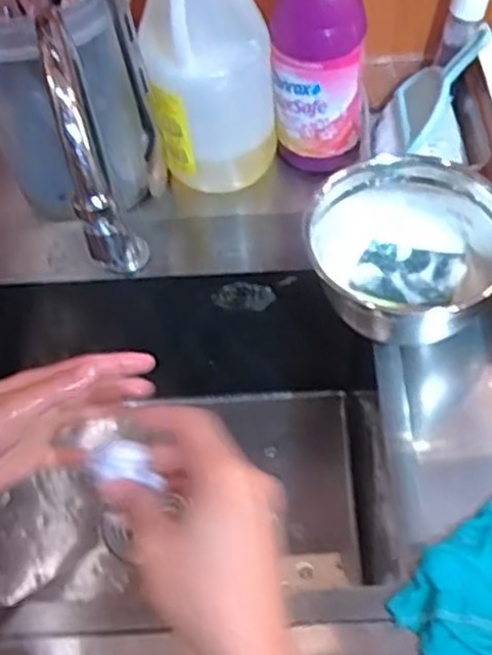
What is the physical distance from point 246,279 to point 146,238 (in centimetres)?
11.6

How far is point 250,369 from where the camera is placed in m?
0.885

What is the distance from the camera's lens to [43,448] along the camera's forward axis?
0.497 meters

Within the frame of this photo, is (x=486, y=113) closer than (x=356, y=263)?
No

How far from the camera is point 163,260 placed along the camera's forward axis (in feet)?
2.460

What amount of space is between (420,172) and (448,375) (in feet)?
0.611

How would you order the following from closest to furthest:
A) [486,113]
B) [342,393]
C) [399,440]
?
1. [399,440]
2. [486,113]
3. [342,393]

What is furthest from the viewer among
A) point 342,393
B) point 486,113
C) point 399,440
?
point 342,393

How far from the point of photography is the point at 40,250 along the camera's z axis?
2.463 ft

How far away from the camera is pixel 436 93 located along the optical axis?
72.4 centimetres

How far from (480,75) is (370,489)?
17.59 inches

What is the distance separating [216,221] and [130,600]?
37.5cm

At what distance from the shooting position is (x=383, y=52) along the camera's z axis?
779mm

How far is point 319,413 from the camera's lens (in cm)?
86.0

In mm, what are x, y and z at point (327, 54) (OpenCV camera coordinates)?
(73, -242, 675)

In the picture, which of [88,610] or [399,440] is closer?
[88,610]

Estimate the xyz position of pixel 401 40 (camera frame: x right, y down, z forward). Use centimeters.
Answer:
(15.7, -28.9, 76.2)

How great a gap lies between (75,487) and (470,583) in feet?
1.545

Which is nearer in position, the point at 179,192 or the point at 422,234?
the point at 422,234

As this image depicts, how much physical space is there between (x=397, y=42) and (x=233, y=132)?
0.203 meters

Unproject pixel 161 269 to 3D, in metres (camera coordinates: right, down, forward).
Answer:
(-0.080, -0.055, 0.735)

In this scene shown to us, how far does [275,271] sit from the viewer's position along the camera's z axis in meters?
0.727

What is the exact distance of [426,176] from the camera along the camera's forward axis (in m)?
0.650
